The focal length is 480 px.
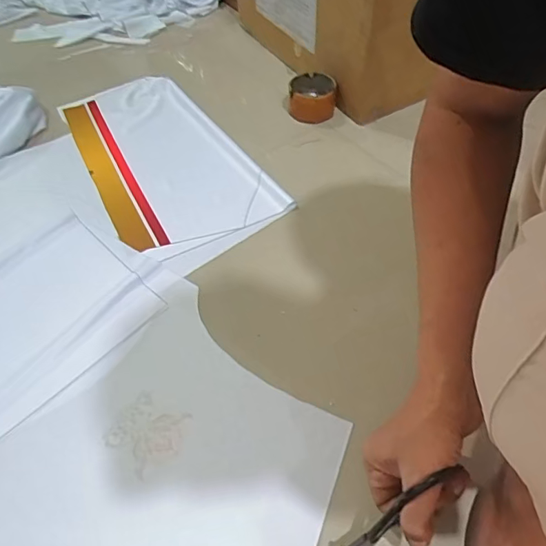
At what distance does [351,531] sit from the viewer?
43.5 centimetres

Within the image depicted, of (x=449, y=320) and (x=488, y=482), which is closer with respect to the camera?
(x=449, y=320)

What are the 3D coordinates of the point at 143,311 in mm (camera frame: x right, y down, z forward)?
(-157, 47, 584)

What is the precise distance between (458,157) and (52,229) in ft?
1.73

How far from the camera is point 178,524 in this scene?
17.30 inches

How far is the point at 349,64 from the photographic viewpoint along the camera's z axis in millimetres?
767

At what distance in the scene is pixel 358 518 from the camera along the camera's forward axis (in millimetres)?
443

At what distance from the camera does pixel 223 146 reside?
75.5cm

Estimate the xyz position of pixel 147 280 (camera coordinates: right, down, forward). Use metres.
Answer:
(-0.159, 0.009, 0.607)

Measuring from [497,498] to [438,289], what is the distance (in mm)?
200

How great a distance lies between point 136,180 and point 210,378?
0.35 metres

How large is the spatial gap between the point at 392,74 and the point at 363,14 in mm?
114

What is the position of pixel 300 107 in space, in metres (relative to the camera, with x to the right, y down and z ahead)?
(0.047, -0.277, 0.803)

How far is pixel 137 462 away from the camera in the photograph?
475 millimetres

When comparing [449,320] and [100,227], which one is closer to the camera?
[449,320]

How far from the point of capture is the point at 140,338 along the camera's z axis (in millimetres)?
564

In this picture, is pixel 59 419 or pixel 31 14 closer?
pixel 59 419

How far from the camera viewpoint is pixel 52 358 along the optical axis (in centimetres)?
54.7

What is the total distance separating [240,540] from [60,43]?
0.96 meters

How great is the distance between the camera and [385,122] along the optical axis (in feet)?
2.67

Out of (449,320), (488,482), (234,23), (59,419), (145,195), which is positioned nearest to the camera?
(449,320)

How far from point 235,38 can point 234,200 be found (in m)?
0.46

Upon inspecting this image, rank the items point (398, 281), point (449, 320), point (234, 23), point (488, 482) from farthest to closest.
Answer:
point (234, 23)
point (398, 281)
point (488, 482)
point (449, 320)
